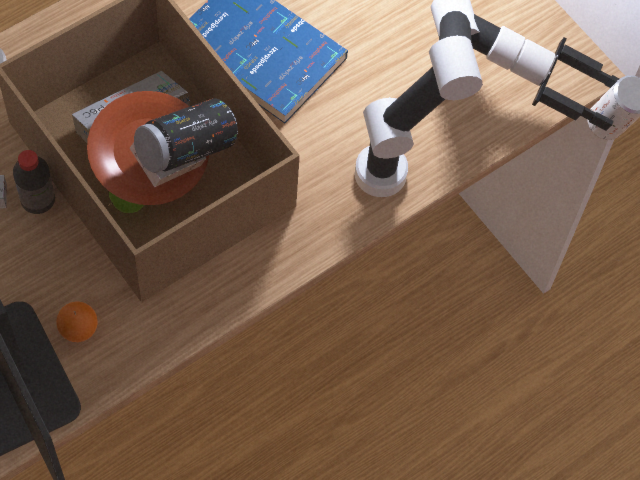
The jar has a width of 0.08 m.
The width across the bottle works out to 0.05 m.
Taking depth into account, the can at [618, 107] and the jar at [185, 135] are 0.69 m apart.
The distance between the lens and the can at [618, 107] is 2.46 m.
